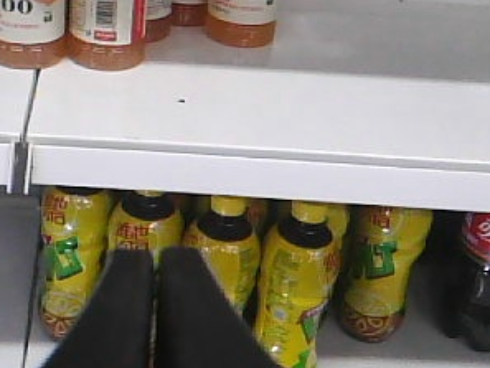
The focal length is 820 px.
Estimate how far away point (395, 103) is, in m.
0.651
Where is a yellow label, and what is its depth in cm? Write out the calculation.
Position in the image: (296, 279)
Edges: (259, 294), (322, 308)
Size in the image = √((322 − 259)² + (308 − 294)²) = 65 px
Actual size ≈ 5.4 cm
Depth = focal length × actual size / size in the image = 820 × 5.4 / 65 = 68.1 cm
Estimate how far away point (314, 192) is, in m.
0.571
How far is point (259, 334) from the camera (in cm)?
73.1
